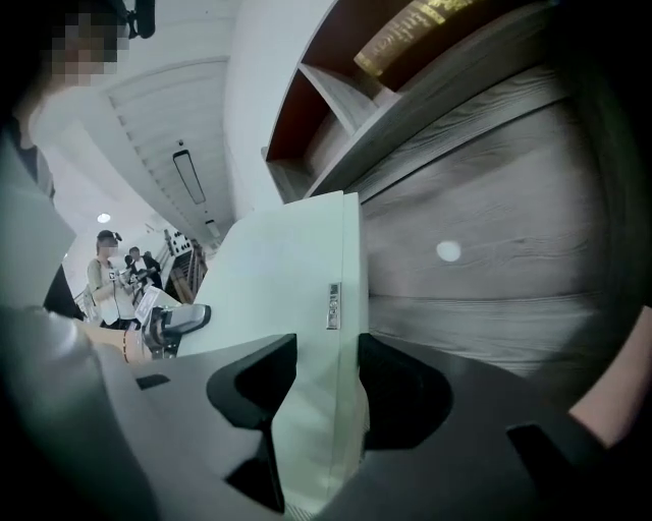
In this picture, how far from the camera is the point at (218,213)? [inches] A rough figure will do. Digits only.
123

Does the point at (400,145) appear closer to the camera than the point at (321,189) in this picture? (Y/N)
Y

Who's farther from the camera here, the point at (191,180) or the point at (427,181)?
point at (191,180)

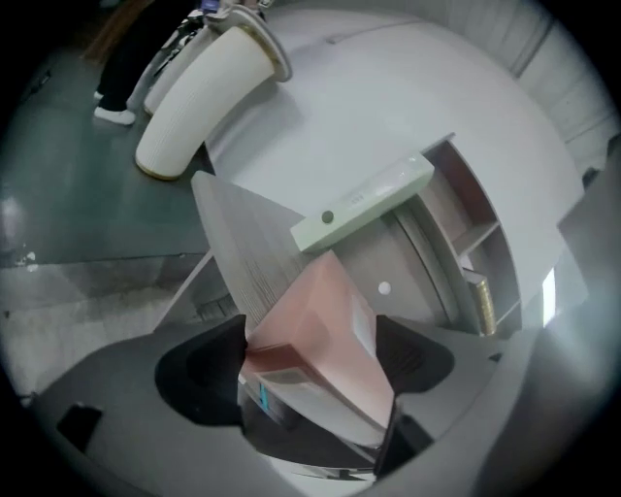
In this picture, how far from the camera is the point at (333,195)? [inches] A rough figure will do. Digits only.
22

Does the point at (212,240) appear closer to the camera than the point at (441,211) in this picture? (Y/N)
Y

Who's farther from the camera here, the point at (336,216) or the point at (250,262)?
point at (336,216)

